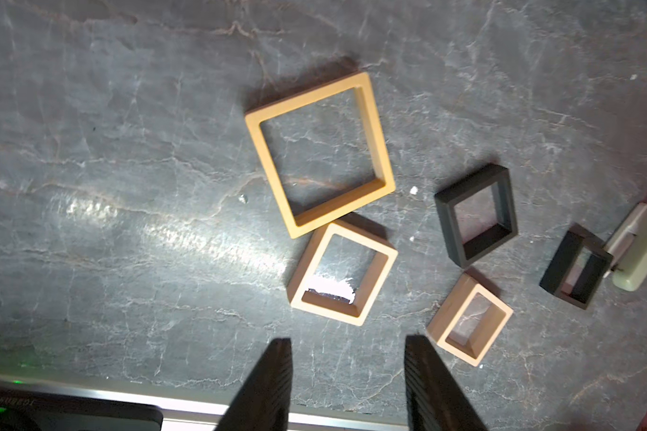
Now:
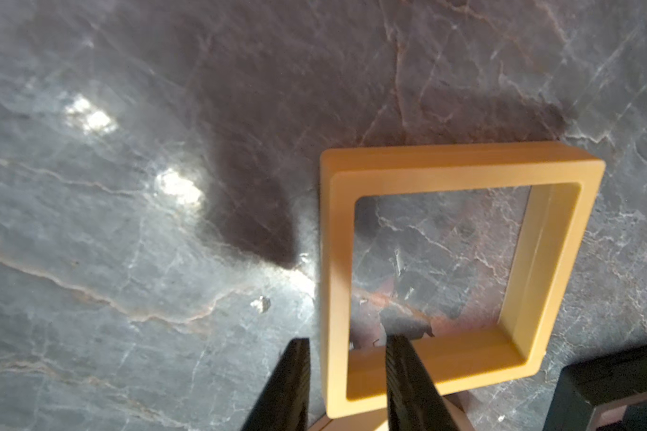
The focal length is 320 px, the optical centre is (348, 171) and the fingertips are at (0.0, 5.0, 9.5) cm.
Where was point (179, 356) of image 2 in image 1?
[213, 239]
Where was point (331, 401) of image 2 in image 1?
[290, 230]
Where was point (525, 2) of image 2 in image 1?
[307, 18]
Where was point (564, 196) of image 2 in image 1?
[361, 94]
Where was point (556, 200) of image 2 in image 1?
[360, 98]
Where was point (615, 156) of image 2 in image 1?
[393, 68]
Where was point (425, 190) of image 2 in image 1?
[287, 111]
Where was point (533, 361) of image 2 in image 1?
[390, 182]
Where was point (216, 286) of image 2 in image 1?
[218, 195]
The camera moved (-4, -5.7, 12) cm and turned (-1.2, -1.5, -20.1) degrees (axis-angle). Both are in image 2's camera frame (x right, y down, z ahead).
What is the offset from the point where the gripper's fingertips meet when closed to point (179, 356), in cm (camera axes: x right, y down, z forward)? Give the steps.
Match in image 1: (213, 239)
Lens distortion: small
Corrected for the turn = (213, 239) rotated by (1.2, 1.5, 20.1) degrees = (209, 183)
Shift in y = 183 − 356 = -173 px
Pixels from centre = 183 − 171 = 12 px
Depth = (focal length × move down − pixels from centre × move ahead) ÷ shift = (320 × (-5.7) − 12 × 12) ÷ (-173) = (-1824 − 144) ÷ (-173) = -1968 ÷ (-173) = 11.4 cm
Right of the camera ≈ -6.1 cm
Down from the camera ≈ 6.2 cm
Offset = (right, down, depth) − fingertips = (-6.1, 6.2, 11.4) − (0.0, 5.0, 9.5) = (-6.1, 1.2, 1.9) cm
Between the fingers? no
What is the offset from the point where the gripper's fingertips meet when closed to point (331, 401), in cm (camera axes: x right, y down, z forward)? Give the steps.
Match in image 1: (290, 230)
Lens distortion: small
Corrected for the turn = (290, 230) rotated by (1.2, 1.5, 20.1) degrees = (283, 201)
Shift in y = 201 − 401 = -200 px
Pixels from centre = 201 − 171 = 30 px
Depth = (focal length × move down − pixels from centre × move ahead) ÷ shift = (320 × (-5.7) − 30 × 12) ÷ (-200) = (-1824 − 360) ÷ (-200) = -2184 ÷ (-200) = 10.9 cm
Right of the camera ≈ -0.6 cm
Down from the camera ≈ 7.4 cm
Offset = (right, down, depth) − fingertips = (-0.6, 7.4, 10.9) − (0.0, 5.0, 9.5) = (-0.6, 2.4, 1.4) cm
Between the fingers? no
